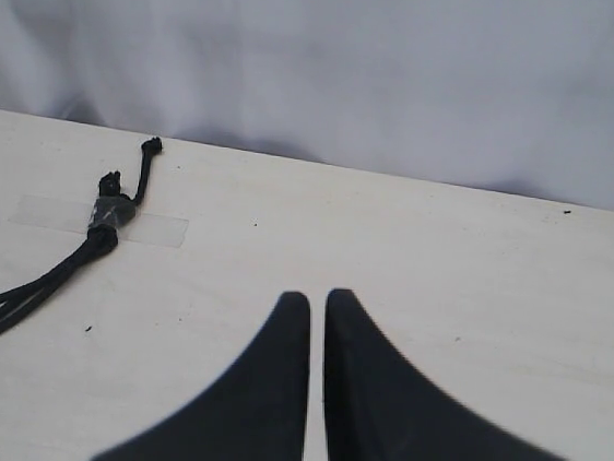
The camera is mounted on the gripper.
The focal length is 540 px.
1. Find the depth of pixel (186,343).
Around 37.9 cm.
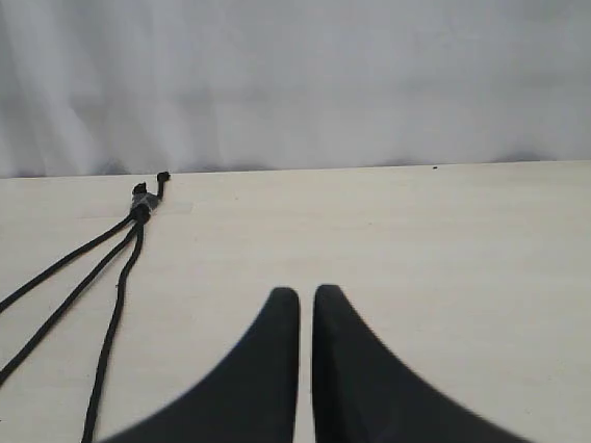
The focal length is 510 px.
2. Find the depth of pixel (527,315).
Around 43.8 cm.
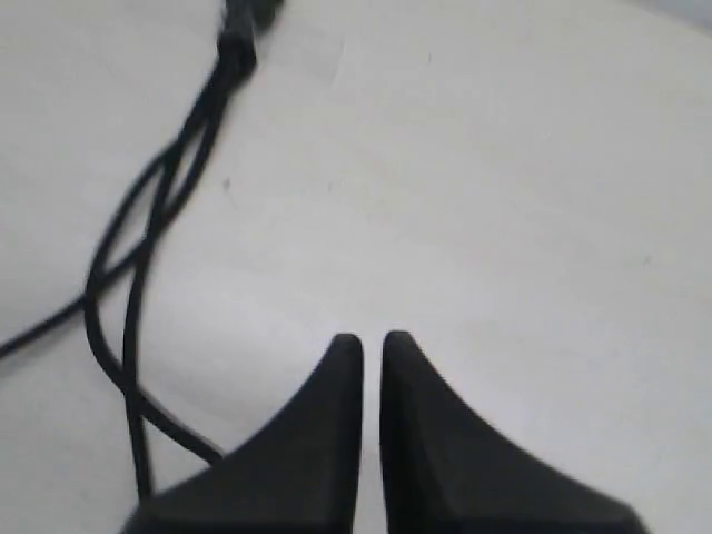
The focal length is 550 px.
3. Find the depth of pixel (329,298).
Around 31.8 cm.
